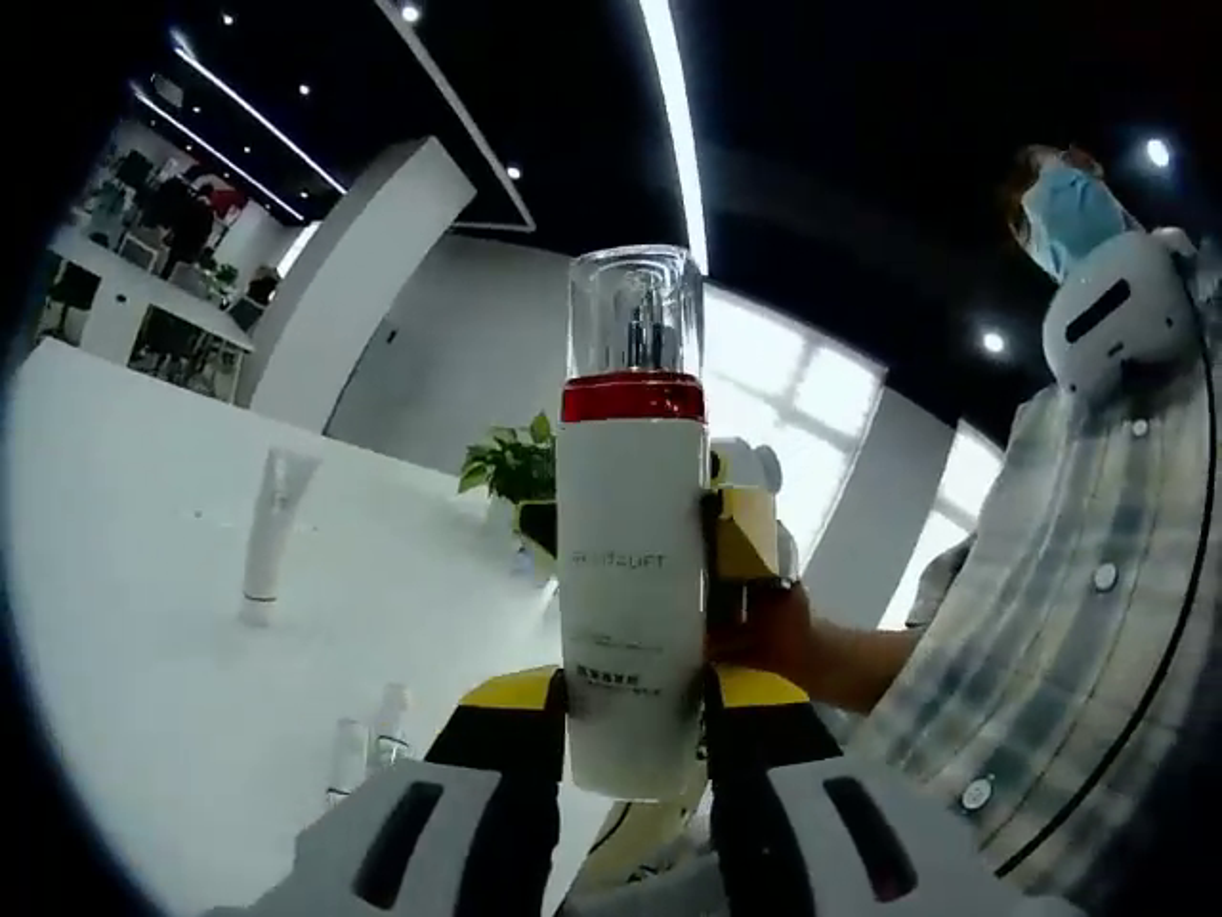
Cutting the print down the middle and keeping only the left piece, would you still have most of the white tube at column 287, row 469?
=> yes
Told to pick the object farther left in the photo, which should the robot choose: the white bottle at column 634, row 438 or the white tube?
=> the white tube
